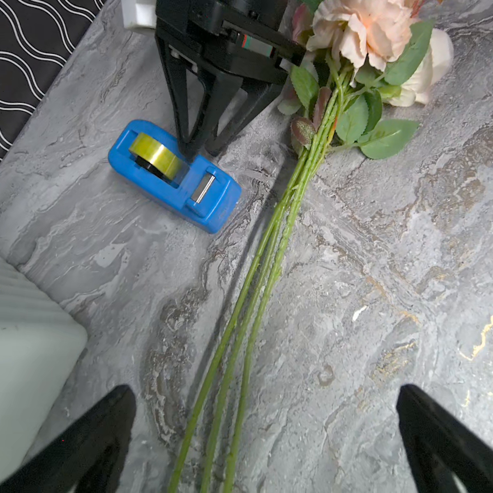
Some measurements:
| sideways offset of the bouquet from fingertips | Right by 7.8 cm. |
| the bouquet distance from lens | 19.9 cm. |
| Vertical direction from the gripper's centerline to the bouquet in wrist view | Up. |
